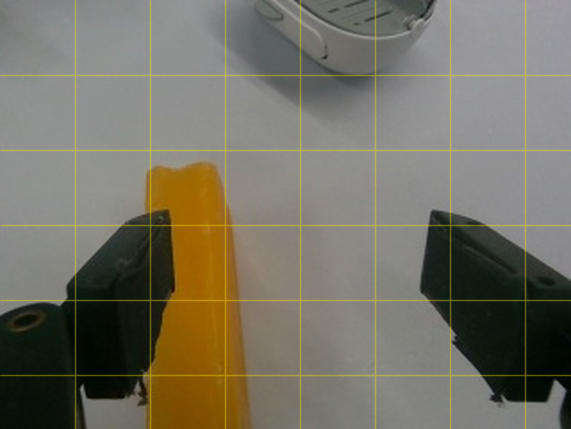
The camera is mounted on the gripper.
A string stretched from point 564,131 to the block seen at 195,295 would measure twenty-four centimetres.
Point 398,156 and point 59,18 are twenty-six centimetres apart.
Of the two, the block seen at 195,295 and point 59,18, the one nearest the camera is the block seen at 195,295.
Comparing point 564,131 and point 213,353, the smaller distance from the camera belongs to point 213,353.
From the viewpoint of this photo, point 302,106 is twenty-five centimetres away.
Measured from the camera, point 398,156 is twenty-three centimetres away.
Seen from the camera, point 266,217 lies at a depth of twenty-two centimetres.
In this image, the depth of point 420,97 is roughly twenty-five centimetres.
